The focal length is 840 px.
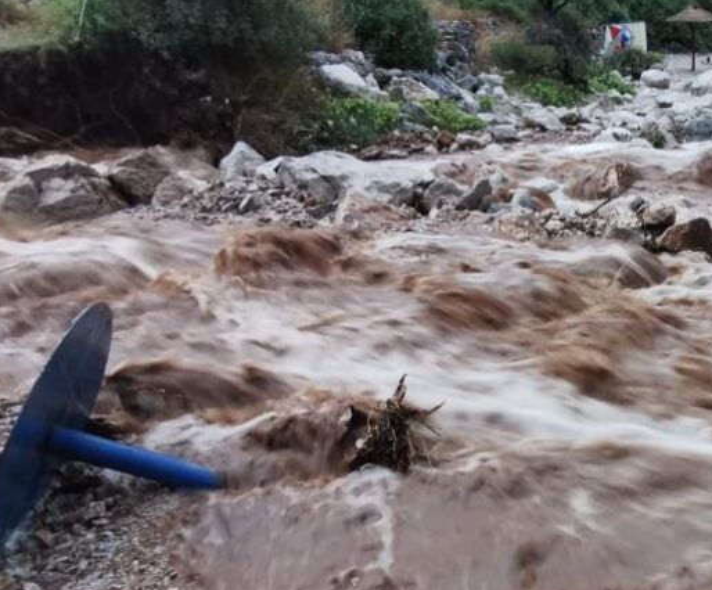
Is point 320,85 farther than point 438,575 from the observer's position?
Yes

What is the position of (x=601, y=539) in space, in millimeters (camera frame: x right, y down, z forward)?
(817, 815, 2682)

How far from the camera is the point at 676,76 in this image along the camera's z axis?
65.5 feet

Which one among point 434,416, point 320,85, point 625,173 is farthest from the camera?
point 320,85

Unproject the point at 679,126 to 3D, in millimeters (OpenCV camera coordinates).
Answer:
(4100, -2147, 10209)

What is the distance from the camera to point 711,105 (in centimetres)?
1145

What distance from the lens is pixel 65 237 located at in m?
6.24

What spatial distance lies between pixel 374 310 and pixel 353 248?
3.92 ft

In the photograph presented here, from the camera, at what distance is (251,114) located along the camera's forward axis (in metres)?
8.92

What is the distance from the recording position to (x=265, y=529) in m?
2.95

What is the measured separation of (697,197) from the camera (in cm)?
731

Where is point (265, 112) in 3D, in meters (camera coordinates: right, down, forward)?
(-0.89, -1.88, 9.02)

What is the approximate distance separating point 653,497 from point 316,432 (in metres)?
1.35

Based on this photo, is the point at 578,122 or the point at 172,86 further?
the point at 578,122

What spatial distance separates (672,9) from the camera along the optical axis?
32485mm

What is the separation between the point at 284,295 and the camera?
5.36 m

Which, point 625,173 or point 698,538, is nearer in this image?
point 698,538

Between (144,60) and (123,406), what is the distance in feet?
19.2

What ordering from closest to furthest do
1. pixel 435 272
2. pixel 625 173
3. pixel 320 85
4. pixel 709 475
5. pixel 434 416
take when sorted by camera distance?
pixel 709 475, pixel 434 416, pixel 435 272, pixel 625 173, pixel 320 85

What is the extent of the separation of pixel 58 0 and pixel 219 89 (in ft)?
6.85

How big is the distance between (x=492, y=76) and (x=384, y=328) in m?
10.4

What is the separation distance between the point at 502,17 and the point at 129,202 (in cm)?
1491

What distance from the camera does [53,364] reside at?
302 centimetres
